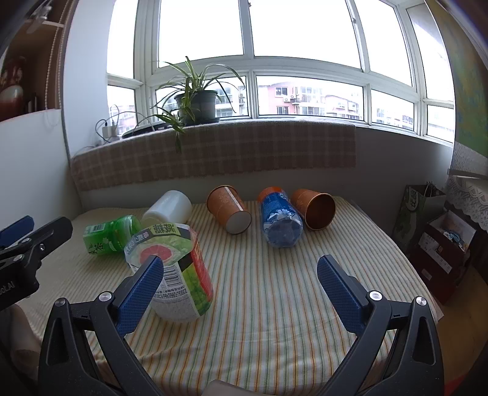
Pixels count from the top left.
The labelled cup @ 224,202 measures sixty millimetres across.
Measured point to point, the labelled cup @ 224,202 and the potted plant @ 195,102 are three hundred eighty-eight millimetres apart.
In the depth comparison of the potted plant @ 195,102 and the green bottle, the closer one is the green bottle.
